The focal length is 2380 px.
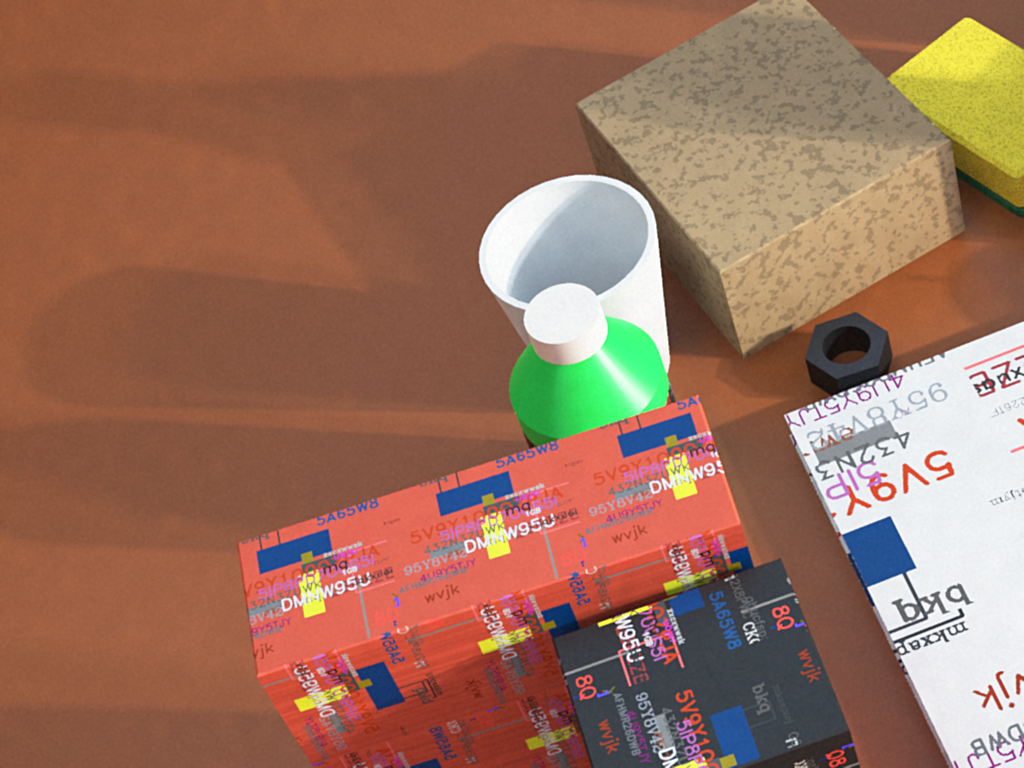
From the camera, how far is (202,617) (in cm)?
103.5

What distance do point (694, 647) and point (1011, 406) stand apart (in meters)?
0.298

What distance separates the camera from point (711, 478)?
29.42 inches

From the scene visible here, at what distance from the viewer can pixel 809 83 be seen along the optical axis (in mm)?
1060

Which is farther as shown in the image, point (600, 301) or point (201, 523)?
point (201, 523)

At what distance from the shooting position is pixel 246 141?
122.1 centimetres

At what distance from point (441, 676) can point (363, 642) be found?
0.113ft

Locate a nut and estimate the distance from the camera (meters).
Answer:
(846, 340), 1.031 meters

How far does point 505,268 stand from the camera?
102.6 centimetres

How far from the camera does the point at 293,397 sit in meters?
1.102

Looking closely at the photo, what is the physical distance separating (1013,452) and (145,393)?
0.411m

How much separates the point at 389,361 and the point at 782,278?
192mm

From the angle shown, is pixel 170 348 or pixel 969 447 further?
pixel 170 348

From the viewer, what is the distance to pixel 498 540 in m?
0.753

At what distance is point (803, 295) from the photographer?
103.9cm

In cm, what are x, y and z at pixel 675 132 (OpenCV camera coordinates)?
(7.3, -11.2, 106.2)

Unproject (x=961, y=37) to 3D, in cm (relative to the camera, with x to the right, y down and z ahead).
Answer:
(20.7, -16.0, 109.7)

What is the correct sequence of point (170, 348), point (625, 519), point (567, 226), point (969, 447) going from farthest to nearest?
1. point (170, 348)
2. point (567, 226)
3. point (969, 447)
4. point (625, 519)
